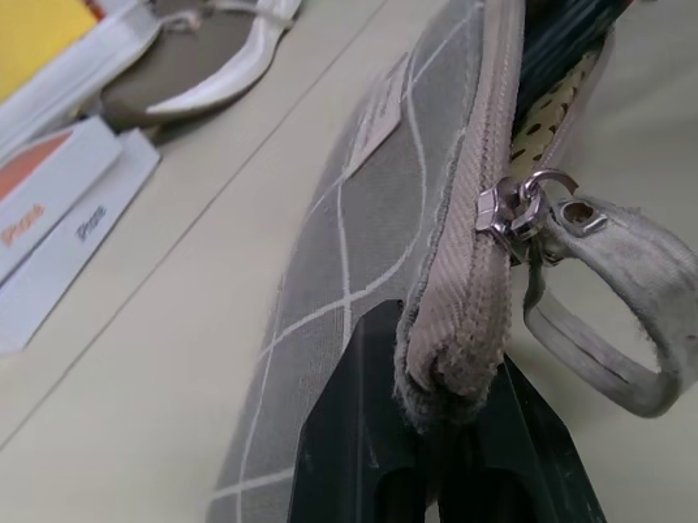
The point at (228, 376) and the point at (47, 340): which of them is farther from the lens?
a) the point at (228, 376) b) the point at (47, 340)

b) the point at (47, 340)

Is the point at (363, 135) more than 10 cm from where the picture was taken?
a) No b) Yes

b) Yes

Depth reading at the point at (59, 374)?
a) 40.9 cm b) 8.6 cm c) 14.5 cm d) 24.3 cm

d) 24.3 cm

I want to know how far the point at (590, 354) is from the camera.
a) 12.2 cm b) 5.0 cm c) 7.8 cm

c) 7.8 cm

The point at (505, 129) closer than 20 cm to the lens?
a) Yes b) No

a) Yes

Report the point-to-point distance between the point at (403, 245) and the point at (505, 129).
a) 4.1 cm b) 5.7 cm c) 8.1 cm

a) 4.1 cm

